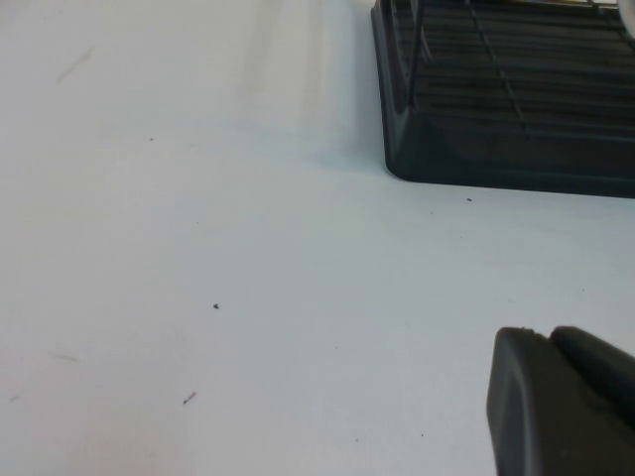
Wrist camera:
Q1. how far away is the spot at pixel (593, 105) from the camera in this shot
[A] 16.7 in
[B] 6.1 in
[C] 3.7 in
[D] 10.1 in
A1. [A]

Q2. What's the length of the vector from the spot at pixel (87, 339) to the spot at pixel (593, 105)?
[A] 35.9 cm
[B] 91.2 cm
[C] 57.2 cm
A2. [A]

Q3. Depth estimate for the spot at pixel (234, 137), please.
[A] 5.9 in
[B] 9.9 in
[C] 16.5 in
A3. [C]

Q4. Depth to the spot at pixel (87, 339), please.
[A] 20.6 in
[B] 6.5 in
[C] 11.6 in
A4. [C]

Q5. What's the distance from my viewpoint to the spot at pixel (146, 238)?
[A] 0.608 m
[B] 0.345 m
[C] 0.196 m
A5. [B]

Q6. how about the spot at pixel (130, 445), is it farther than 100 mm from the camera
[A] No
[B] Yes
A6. [B]

